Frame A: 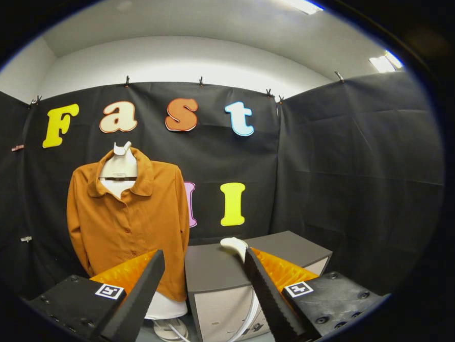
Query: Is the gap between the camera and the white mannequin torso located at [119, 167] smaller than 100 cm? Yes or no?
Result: yes
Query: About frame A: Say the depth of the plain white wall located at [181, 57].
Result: 97.6 cm
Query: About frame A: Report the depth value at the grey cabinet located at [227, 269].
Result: 42.1 cm
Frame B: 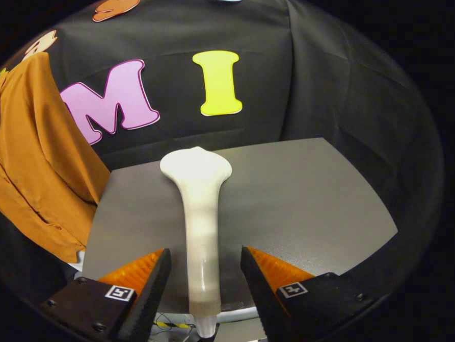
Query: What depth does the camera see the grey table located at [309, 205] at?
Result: 22.4 cm
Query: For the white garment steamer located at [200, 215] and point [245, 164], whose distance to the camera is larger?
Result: point [245, 164]
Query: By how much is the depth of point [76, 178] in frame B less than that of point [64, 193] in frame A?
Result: 39.1 cm
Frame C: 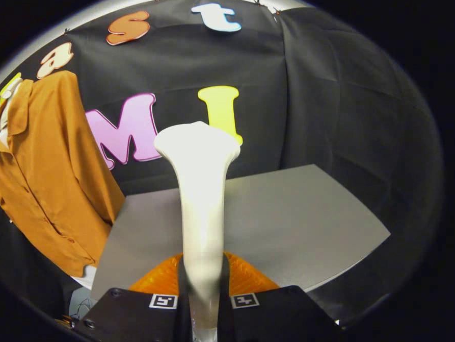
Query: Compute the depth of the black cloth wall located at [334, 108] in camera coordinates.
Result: 51.3 cm
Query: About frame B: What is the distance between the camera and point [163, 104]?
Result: 49.9 cm
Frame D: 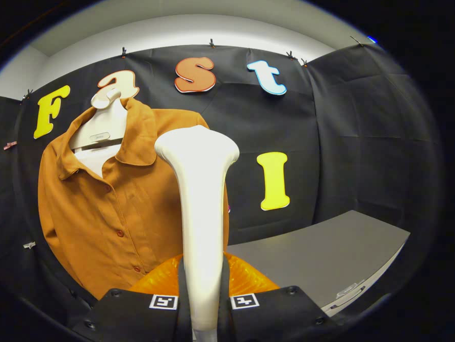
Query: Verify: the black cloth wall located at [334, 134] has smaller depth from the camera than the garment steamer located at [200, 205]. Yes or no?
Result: no
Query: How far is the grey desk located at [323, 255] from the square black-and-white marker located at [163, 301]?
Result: 36.7 cm
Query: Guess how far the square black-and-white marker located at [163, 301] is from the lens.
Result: 5.2 cm
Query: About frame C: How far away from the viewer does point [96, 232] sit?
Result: 22.1 cm
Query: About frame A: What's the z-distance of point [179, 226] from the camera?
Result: 46.6 cm
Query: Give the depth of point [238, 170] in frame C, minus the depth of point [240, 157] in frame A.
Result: -26.1 cm
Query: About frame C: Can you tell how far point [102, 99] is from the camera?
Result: 45.3 cm
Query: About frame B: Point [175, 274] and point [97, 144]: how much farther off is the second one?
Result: 37.7 cm
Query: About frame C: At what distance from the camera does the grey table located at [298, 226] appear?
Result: 24.5 cm
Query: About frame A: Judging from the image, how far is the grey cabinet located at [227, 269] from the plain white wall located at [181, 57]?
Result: 150.9 cm
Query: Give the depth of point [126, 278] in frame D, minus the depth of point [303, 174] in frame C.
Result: -17.9 cm
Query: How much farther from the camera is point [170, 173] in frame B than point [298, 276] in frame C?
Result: 9.4 cm
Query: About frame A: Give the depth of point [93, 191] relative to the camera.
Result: 37.3 cm
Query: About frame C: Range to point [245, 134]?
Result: 68.6 cm
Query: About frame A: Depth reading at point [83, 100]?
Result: 67.1 cm
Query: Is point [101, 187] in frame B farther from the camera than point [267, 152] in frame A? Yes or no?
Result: no
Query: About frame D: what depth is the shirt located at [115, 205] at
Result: 22.4 cm
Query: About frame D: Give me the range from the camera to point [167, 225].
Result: 24.4 cm
